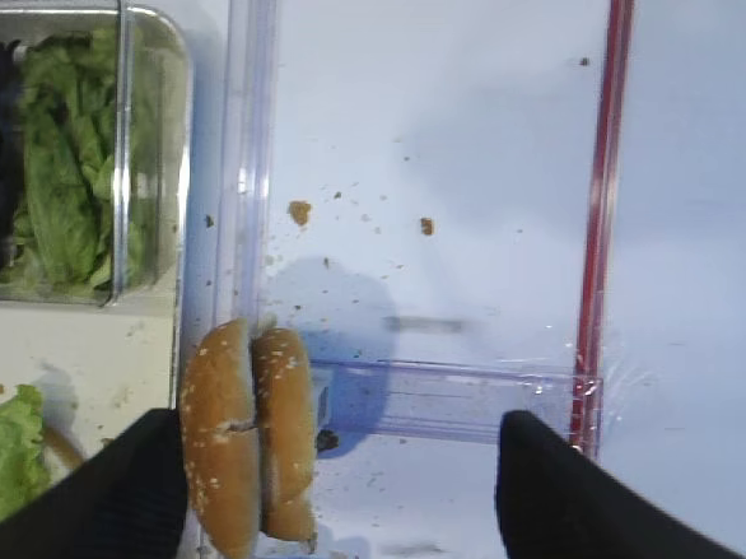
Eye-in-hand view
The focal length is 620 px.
Relative to the jaws and in their own frame, the light green crinkled lettuce leaf near <3, 474> is 15.9 cm left, 11.7 cm down and 14.4 cm forward.
